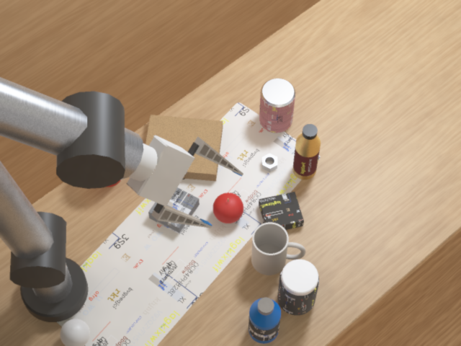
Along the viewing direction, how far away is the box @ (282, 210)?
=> 1.91 metres or so.
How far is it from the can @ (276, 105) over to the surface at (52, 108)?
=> Just about 0.74 metres.
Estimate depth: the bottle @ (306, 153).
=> About 1.89 metres.
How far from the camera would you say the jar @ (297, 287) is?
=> Maybe 1.74 metres.
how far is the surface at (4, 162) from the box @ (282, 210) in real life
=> Close to 0.83 metres.
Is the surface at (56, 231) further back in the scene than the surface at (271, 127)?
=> no
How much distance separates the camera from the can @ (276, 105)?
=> Maybe 1.95 metres.
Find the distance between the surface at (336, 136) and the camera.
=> I'd say 2.04 metres.
